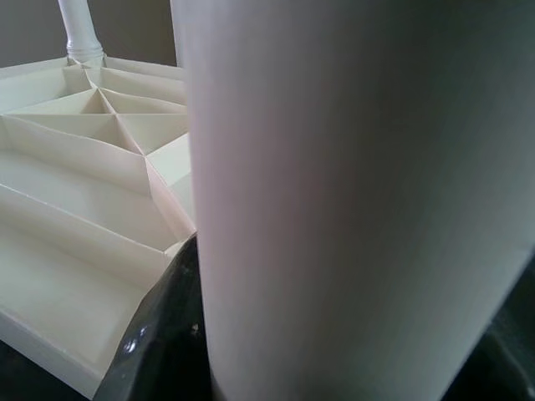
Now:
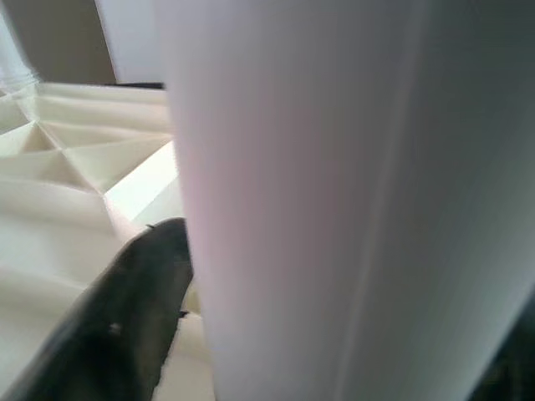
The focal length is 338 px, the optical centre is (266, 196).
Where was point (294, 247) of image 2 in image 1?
[308, 165]
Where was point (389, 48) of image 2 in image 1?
out of view
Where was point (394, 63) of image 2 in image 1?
out of view
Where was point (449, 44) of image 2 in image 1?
out of view
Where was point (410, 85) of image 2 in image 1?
out of view
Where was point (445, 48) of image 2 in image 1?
out of view
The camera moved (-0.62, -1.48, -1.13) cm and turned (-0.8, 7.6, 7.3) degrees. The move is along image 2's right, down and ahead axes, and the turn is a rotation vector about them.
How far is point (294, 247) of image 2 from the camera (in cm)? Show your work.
Match in image 1: (308, 165)
Lens distortion: small
With the camera's turn undone = (308, 165) rotated by (0.8, -7.6, -7.3) degrees = (259, 158)
Parallax in y = 158 − 247 = -89 px
Pixels from centre = 158 − 196 = -38 px
Depth = (focal length × move down − pixels from centre × move ahead) / parallax = (338 × (-1.48) − (-38) × (-1.13)) / (-89) = (-500.24 − 42.94) / (-89) = -543.18 / (-89) = 6.1 cm
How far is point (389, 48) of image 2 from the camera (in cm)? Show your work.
Match in image 1: out of view, so can't triangulate
Depth by eye ≈ 4.5 cm
